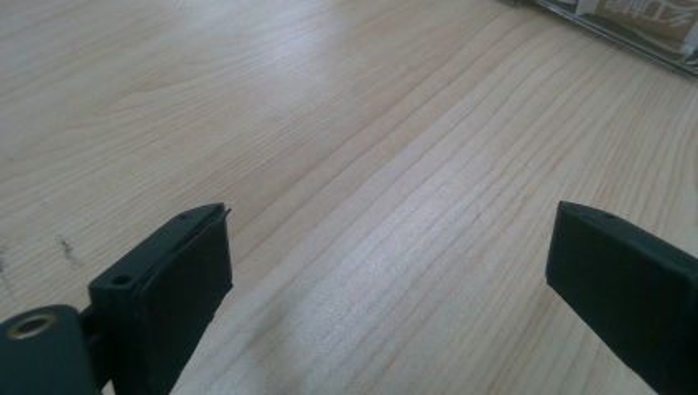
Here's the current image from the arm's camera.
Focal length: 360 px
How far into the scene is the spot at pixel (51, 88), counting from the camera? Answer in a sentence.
Measured from the camera, the spot at pixel (51, 88) is 187mm away.

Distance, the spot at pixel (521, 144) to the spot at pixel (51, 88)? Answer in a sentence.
The segment joining the spot at pixel (521, 144) and the spot at pixel (51, 88) has a length of 239mm.

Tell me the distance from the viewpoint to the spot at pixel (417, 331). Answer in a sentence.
The camera sees the spot at pixel (417, 331) at a depth of 122mm.

